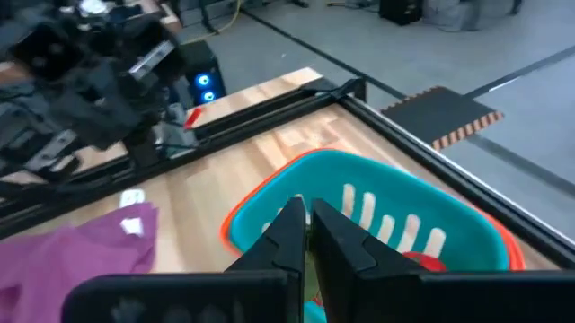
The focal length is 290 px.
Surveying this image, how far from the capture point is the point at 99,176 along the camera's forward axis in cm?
50.8

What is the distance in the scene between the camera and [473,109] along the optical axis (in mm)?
1850

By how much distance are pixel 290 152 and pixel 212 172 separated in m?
0.136

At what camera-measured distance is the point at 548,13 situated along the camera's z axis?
2871 mm

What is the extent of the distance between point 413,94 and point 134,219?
214.7 centimetres

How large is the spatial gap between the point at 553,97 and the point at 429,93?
746 mm

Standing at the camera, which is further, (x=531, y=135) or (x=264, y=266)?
(x=531, y=135)

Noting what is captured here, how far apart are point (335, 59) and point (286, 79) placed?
231.6 centimetres

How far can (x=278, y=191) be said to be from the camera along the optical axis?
1.095 feet

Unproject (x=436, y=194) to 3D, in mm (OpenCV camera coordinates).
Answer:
(139, 32, 269)

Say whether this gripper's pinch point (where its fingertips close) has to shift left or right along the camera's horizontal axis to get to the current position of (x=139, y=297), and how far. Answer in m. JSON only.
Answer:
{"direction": "left", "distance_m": 0.028}

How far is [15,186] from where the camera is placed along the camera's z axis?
0.421 meters

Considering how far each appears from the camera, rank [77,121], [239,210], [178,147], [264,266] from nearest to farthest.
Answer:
[264,266] < [77,121] < [239,210] < [178,147]

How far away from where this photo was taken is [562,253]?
293mm

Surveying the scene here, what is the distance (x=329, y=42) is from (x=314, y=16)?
3.286 feet

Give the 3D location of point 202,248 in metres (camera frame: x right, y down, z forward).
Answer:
(-0.110, 0.117, 0.382)

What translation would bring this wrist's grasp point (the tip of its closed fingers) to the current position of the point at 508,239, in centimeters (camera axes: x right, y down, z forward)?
(17.0, 4.6, 12.5)

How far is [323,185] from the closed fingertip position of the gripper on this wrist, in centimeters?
25.1

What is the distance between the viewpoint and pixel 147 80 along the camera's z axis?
0.282 meters

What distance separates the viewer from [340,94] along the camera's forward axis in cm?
57.2

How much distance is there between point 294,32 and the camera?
3522 mm

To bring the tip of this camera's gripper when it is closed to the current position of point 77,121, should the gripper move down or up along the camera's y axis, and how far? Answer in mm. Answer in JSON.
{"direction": "up", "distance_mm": 51}

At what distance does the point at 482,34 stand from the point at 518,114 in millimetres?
1372

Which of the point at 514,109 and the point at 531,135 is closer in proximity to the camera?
the point at 531,135

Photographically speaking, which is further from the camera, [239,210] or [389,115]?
[389,115]

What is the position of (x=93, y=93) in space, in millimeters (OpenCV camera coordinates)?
(-170, -59, 256)

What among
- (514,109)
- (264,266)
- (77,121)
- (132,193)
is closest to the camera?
(264,266)
